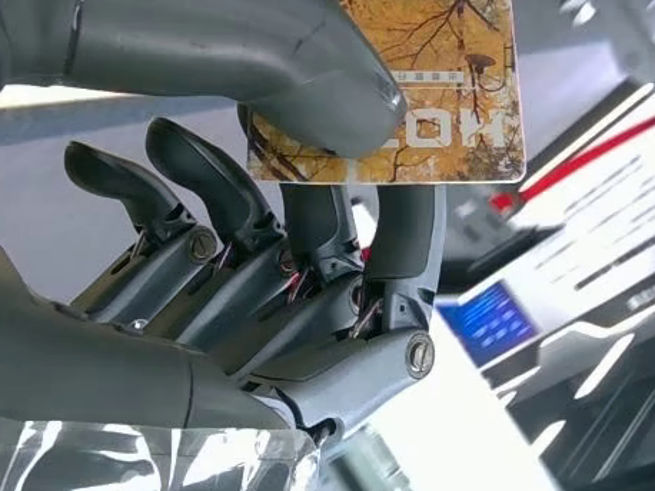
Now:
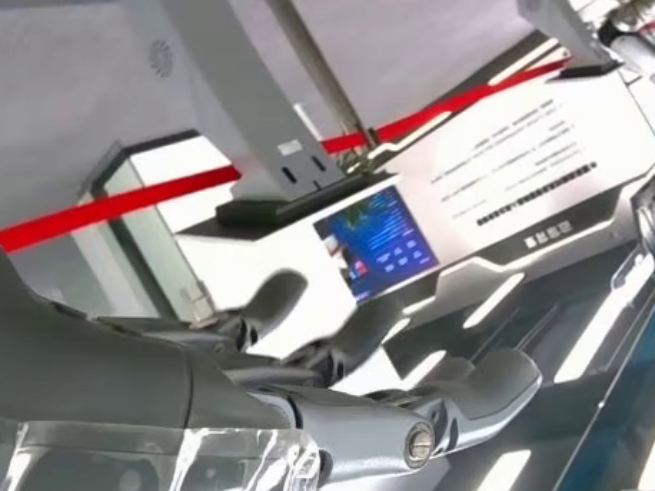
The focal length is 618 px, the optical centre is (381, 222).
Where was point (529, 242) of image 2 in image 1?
[634, 302]
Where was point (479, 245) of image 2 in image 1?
[580, 310]
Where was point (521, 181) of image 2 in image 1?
[617, 239]
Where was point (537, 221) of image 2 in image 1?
[639, 279]
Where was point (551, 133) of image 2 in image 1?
[643, 189]
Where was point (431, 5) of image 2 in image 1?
[521, 76]
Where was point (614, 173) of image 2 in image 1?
out of view
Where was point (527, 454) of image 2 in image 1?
out of view
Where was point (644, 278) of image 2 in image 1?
out of view
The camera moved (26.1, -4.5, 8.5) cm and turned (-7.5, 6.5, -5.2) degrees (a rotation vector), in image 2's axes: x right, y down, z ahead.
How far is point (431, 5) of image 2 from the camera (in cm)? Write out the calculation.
In image 1: (521, 76)
Lens distortion: small
With the camera's turn undone = (521, 76) rotated by (7.5, -6.5, 5.2) degrees = (469, 2)
Disparity in x = 469 − 431 = 38 px
Pixels from centre = 469 − 381 = 88 px
Depth = (focal length × move right − pixels from centre × move ahead) ÷ disparity = (618 × 26.1 − 88 × 8.5) ÷ 38 = (16129.8 − 748) ÷ 38 = 15381.8 ÷ 38 = 404.8 cm
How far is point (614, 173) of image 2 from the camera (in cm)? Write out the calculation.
In image 1: out of view, so can't triangulate
Estimated depth ≈ 655.1 cm
